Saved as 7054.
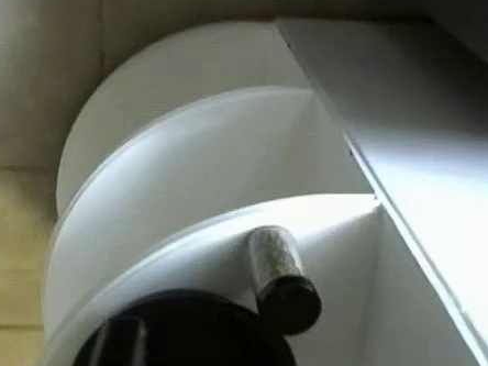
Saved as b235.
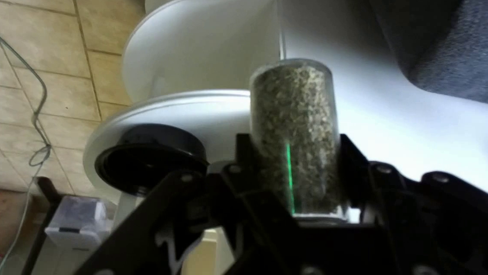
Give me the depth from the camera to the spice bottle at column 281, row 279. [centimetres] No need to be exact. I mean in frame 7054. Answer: 56 cm
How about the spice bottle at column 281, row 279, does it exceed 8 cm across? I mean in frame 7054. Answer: no
